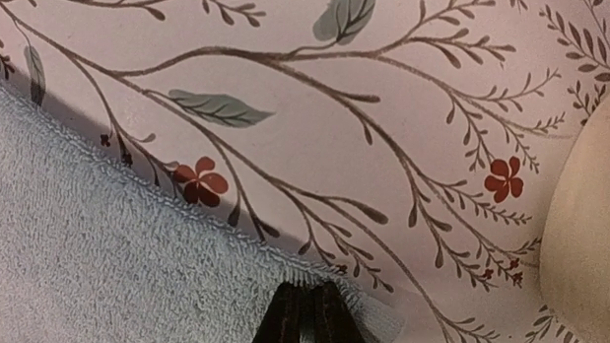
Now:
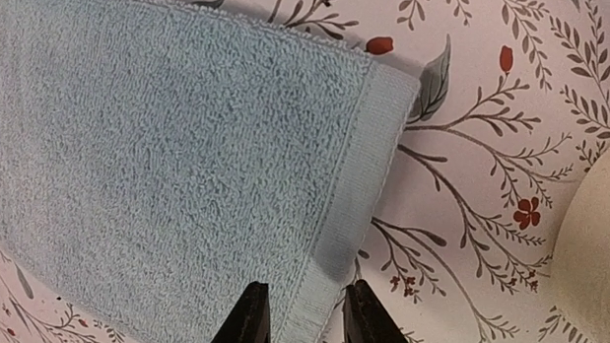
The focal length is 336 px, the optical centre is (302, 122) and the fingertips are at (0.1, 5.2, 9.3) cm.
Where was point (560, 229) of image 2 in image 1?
[551, 203]
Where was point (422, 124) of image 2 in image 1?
[339, 50]
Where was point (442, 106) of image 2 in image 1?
[369, 25]
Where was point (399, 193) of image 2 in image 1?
[312, 146]
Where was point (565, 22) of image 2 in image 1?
out of view
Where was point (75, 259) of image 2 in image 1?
out of view
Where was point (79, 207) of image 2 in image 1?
out of view
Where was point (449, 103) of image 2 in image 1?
[379, 21]
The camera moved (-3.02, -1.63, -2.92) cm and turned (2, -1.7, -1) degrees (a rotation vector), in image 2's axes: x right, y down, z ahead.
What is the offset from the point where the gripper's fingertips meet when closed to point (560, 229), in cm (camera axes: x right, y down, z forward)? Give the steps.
Same point in image 1: (551, 203)
Lens distortion: too large to triangulate
Depth by eye ~ 11.2 cm
Right of the camera ~ 11.3 cm
Down from the camera ~ 4.7 cm
From the fingertips = (right, down, depth) - fingertips = (11.3, 4.7, 11.2) - (0.1, 5.2, 9.3) = (11.2, -0.5, 1.9) cm
Would the fingertips close on that exact spot? no
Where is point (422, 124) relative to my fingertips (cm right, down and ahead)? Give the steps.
Same point in image 1: (339, 50)
Lens distortion: small
With the camera's turn undone = (339, 50) rotated by (-2, 1.7, 1) degrees = (350, 63)
Shift in x = 350 - 422 = -72 px
Pixels from centre = 350 - 302 = 48 px
Depth = (focal length * move right - pixels from centre * move ahead) / shift = (336 * (-3.02) - 48 * (-2.92)) / (-72) = (-1014.72 - (-140.16)) / (-72) = -874.56 / (-72) = 12.1 cm
Right of the camera ~ 4.5 cm
Down from the camera ~ 0.1 cm
From the fingertips = (right, down, depth) - fingertips = (4.5, 0.1, 12.1) - (0.1, 5.2, 9.3) = (4.4, -5.1, 2.8) cm
Would the fingertips close on that exact spot? no
